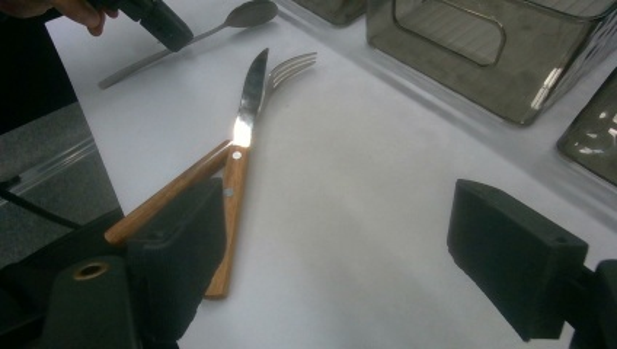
Prompt: Tell me the distance from the viewpoint to the surface at (315,122). Use a full sentence.
Response: The distance from the camera to the surface at (315,122) comes out to 23.7 cm.

Prompt: How distant is the surface at (223,16) from the surface at (408,333)? Use a full sentence.
Response: The surface at (223,16) lies at a distance from the surface at (408,333) of about 34.4 cm.

Prompt: How far is the surface at (408,333) from me, looking through this camera? Use a full sentence.
Response: Seen from the camera, the surface at (408,333) lies at a depth of 15.2 cm.

Prompt: What's the distance to the surface at (450,170) from the camera position? Use a full sentence.
Response: The distance from the camera to the surface at (450,170) comes out to 19.9 cm.

Prompt: How far into the scene is the surface at (290,319), counting from the camera? Use a full sentence.
Response: The surface at (290,319) has a depth from the camera of 16.4 cm.

Prompt: How far does the camera sit from the surface at (223,16)? Use a full sentence.
Response: The camera is separated from the surface at (223,16) by 34.2 cm.

Prompt: Calculate the distance from the surface at (51,247) to the surface at (154,204). Use a full sentence.
Response: Going straight from the surface at (51,247) to the surface at (154,204) covers 27.9 cm.

